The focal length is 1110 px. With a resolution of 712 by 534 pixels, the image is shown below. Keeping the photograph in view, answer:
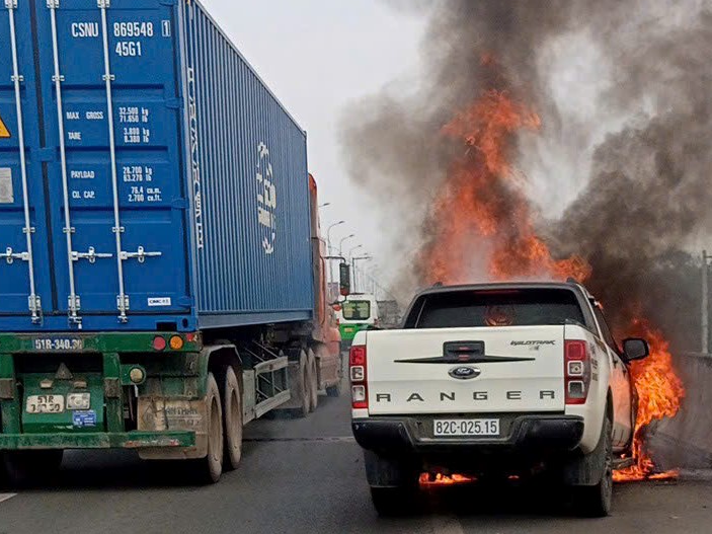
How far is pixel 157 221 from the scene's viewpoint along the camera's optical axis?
9.96 metres

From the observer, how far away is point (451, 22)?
59.9 ft

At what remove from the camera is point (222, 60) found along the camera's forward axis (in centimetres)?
1156

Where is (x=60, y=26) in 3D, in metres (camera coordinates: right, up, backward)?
(-2.47, 2.03, -9.81)

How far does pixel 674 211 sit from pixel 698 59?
2.42 meters

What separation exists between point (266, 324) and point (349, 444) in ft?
7.73

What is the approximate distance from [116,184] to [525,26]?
979 cm

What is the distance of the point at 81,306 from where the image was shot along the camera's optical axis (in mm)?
9913

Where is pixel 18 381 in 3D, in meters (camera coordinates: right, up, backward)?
(-2.85, -0.98, -10.02)

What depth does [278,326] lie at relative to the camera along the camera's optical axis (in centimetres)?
1627

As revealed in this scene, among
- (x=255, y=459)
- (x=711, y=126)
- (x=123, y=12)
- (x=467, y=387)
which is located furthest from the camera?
(x=711, y=126)

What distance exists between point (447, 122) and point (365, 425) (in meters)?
11.9

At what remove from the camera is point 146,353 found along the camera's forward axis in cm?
1002

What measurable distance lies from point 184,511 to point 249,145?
16.9 ft

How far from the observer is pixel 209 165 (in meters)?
10.7

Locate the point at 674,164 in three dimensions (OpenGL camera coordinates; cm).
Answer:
(507, 164, -1728)

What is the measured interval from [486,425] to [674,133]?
35.3 feet

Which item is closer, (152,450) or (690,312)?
(152,450)

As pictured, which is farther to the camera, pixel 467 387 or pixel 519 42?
pixel 519 42

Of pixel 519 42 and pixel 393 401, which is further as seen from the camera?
pixel 519 42

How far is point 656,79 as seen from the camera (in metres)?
17.2

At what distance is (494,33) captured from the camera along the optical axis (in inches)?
712

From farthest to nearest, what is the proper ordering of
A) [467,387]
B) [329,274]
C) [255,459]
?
[329,274] → [255,459] → [467,387]
